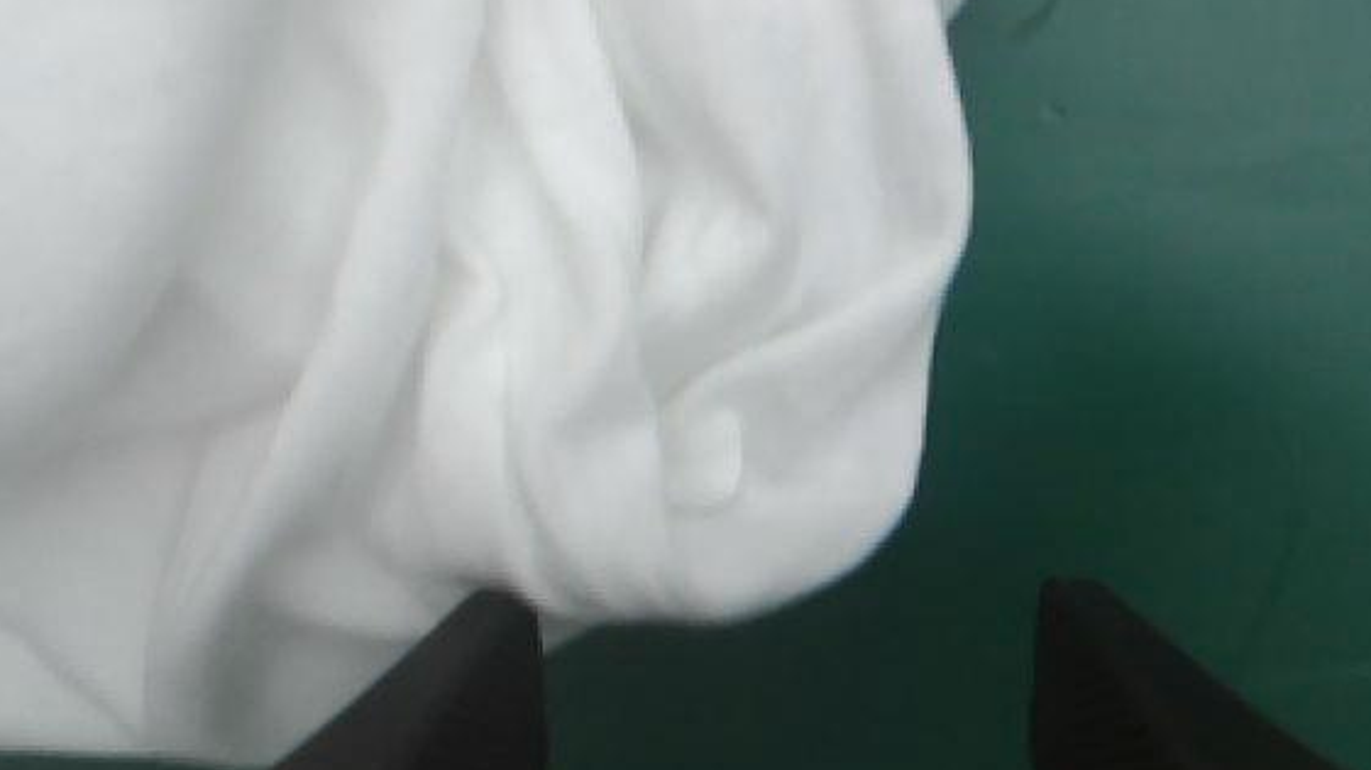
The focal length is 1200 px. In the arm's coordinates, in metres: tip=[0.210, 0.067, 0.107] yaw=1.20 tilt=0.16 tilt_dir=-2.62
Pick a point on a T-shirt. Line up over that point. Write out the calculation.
T-shirt: pixel (472, 218)
Where the gripper would land: (803, 545)
Offset right in the image ~ -0.029 m
Offset up in the image ~ 0.045 m
Image right, in the arm's axes = (cos(yaw), sin(yaw)) = (cos(1.20), sin(1.20)) = (0.362, 0.932)
Image up, in the arm's axes = (-sin(yaw), cos(yaw)) = (-0.932, 0.362)
Move = offset right * image right + offset up * image up = -0.029 * (0.362, 0.932) + 0.045 * (-0.932, 0.362) = (-0.052, -0.011) m
Goal = tip + move = (0.210, 0.067) + (-0.052, -0.011) = (0.158, 0.056) m
Length of the move = sqrt((-0.052)**2 + (-0.011)**2) = 0.053 m
Lined up before moving (within 0.02 m)? 0.053 >= 0.02, so no
